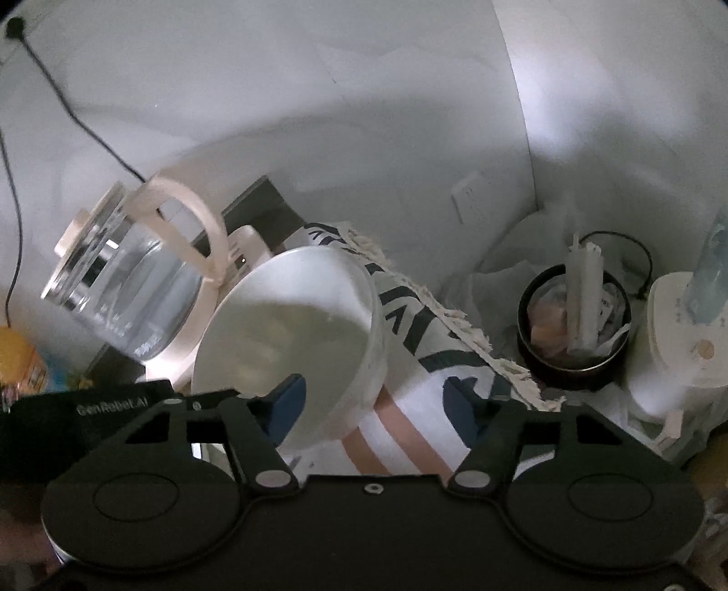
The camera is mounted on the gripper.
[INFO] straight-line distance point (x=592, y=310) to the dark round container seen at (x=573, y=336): 2.3 in
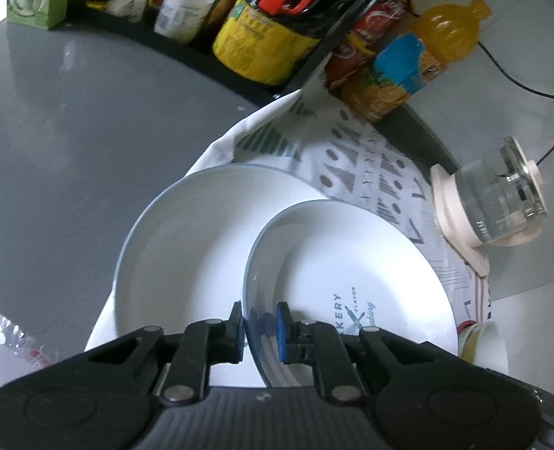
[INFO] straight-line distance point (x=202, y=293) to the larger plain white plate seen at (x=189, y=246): 1.3 in
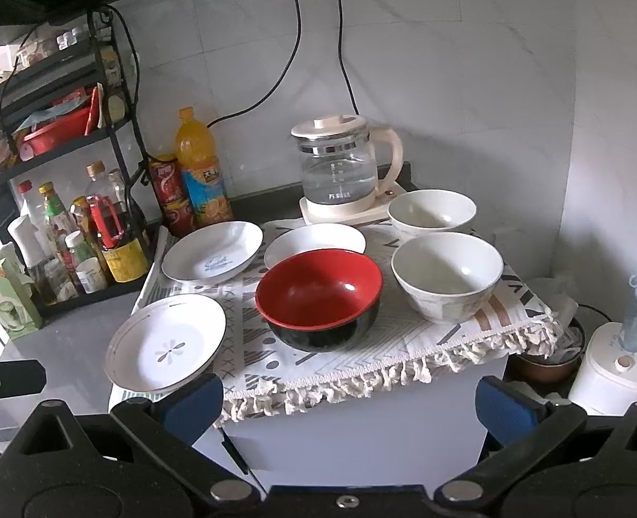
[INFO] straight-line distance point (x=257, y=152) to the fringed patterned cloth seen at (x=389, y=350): 21.8 in
